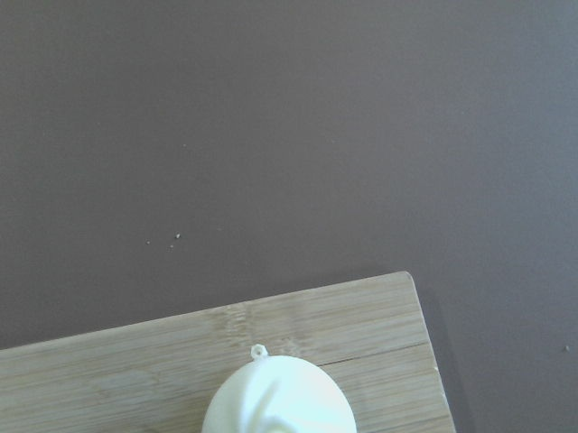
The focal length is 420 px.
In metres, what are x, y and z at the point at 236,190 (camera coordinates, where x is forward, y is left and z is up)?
(0.228, 0.029, 0.015)

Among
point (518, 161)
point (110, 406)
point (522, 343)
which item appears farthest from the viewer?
point (518, 161)

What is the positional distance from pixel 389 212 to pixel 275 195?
0.06 meters

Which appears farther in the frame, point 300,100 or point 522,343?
point 300,100

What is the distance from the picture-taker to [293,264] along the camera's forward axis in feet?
0.71

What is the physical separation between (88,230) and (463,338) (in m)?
0.20

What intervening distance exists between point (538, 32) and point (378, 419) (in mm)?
247

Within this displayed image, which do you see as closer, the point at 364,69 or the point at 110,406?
the point at 110,406

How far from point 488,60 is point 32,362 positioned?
0.954 ft

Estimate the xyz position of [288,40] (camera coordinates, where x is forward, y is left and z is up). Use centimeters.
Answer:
(25.5, 0.1, 10.9)

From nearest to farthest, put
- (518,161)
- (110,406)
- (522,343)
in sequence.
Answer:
(110,406)
(522,343)
(518,161)

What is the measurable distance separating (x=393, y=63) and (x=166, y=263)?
0.17 metres

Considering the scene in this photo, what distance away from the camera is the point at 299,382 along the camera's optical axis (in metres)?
0.15

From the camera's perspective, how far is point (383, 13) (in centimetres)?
26.2

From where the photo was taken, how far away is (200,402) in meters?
0.18

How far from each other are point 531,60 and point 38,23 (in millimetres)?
301

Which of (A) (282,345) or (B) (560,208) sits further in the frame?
(B) (560,208)

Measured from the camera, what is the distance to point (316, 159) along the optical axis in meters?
0.23

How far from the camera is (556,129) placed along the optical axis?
24.2 cm

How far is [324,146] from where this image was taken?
0.774ft

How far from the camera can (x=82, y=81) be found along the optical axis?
9.59 inches

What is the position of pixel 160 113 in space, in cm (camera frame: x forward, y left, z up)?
(23.9, 7.3, 6.0)

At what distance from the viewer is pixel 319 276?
0.22 metres
